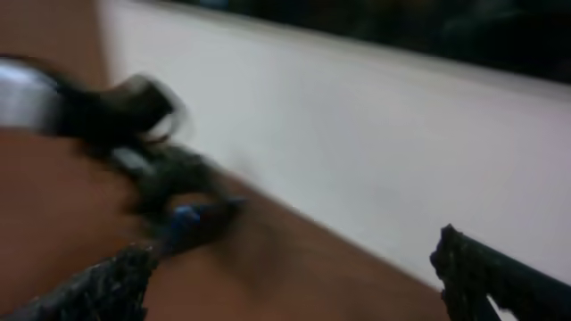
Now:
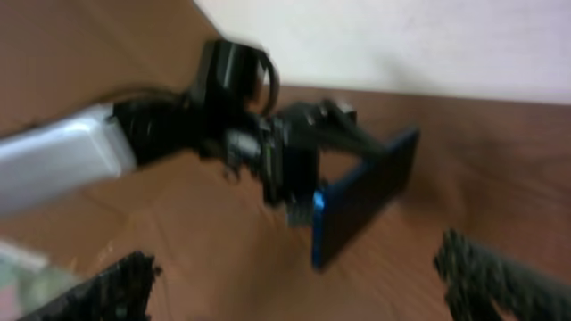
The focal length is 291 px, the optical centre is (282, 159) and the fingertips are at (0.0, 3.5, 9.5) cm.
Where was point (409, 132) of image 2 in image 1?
[242, 198]
